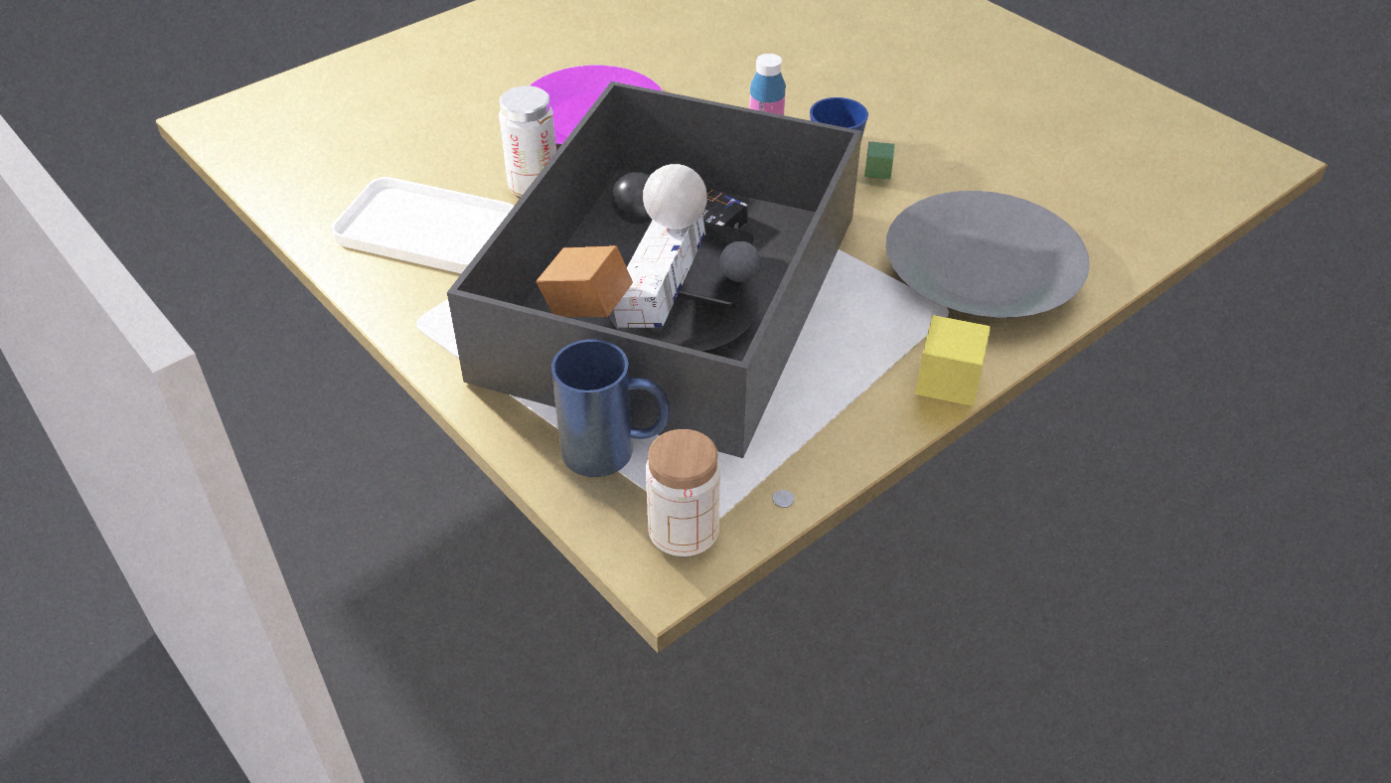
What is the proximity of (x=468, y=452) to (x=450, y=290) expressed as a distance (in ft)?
0.533

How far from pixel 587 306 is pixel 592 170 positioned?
30.6cm

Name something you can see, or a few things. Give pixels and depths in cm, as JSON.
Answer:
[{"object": "ball", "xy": [740, 261], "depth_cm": 128.1}, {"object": "plate", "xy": [988, 253], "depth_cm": 140.7}]

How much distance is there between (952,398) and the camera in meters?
1.244

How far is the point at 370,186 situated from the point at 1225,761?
61.06 inches

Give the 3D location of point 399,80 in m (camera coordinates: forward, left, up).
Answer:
(1.674, 0.398, 0.418)

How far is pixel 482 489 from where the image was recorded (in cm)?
235.3

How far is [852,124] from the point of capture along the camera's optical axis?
1513 millimetres

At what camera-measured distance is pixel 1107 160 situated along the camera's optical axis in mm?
1543

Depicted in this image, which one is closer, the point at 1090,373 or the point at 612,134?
the point at 612,134

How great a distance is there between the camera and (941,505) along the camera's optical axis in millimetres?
2325

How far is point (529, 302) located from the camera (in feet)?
4.416

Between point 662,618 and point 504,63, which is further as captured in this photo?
point 504,63

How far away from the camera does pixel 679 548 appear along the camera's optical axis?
3.586 feet

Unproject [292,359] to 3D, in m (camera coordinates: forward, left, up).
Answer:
(2.604, 0.844, 0.068)

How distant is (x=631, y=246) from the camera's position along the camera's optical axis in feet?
4.638

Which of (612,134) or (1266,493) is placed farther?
(1266,493)

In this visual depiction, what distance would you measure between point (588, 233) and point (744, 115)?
0.222 m
